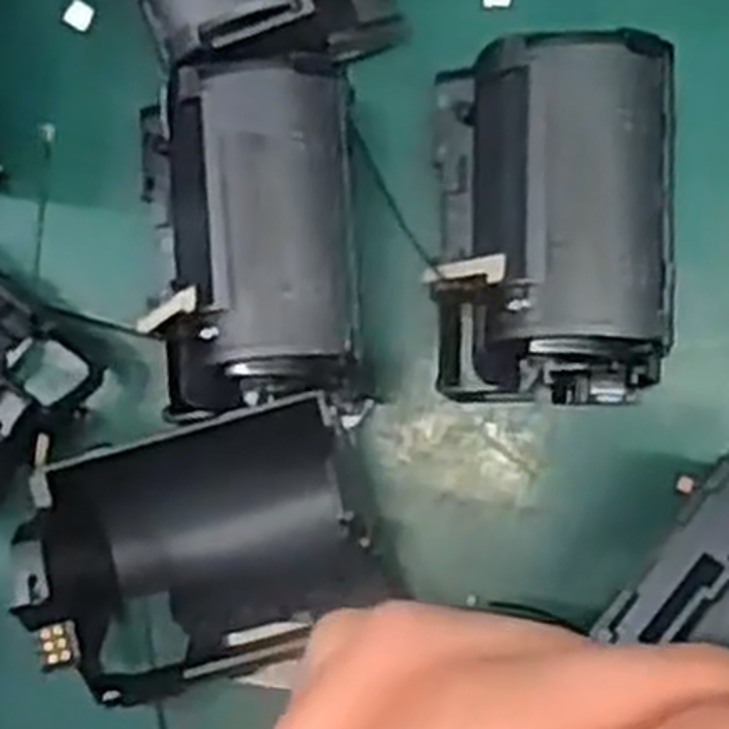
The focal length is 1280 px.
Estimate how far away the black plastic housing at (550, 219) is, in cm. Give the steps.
Endpoints: (550, 33), (550, 404)
Real size ~ 7.7 cm
Size in the image = 404 - 33 = 371 px
Distance = focal length * real size / size in the image = 1280 * 7.7 / 371 = 26.6 cm
